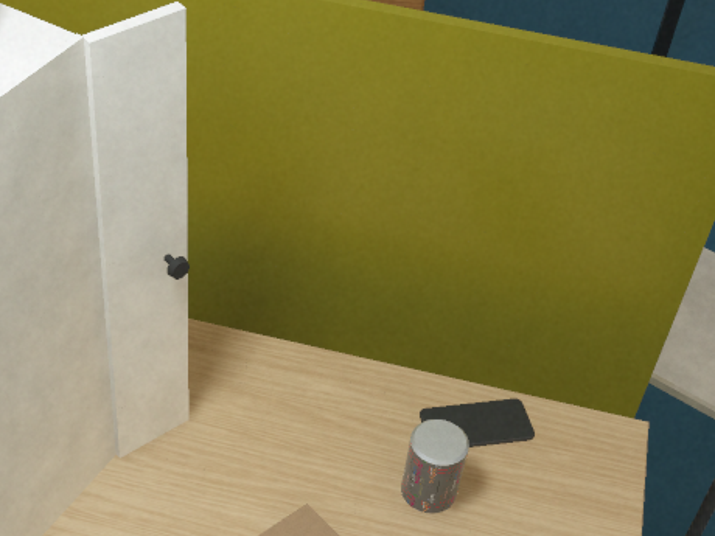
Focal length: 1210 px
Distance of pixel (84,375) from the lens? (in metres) 1.42 metres.
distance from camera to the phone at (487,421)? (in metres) 1.68 metres.
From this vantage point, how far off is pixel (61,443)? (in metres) 1.43 metres.
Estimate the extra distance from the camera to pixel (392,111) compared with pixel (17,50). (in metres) 0.51 metres.
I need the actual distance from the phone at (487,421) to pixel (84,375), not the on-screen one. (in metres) 0.57 metres.
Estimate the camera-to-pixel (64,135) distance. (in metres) 1.19 metres.
